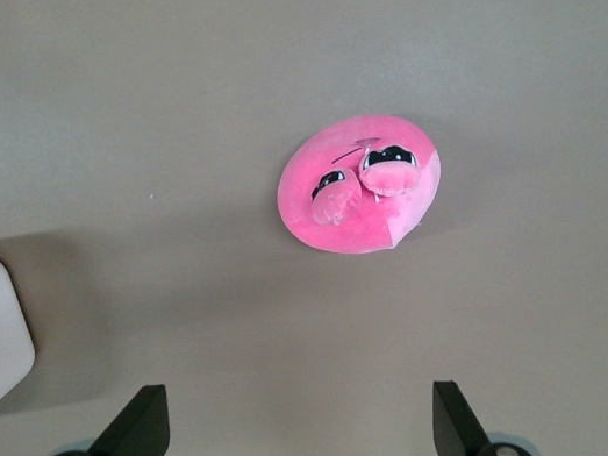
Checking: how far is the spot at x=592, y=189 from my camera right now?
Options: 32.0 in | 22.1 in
22.1 in

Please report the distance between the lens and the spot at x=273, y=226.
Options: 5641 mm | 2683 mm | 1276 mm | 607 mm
607 mm

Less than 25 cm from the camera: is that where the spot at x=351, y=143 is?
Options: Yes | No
No

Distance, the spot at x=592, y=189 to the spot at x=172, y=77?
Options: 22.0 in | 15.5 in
22.0 in

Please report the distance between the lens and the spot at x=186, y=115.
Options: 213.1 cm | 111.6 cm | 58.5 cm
58.5 cm

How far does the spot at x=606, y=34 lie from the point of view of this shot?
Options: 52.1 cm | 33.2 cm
52.1 cm

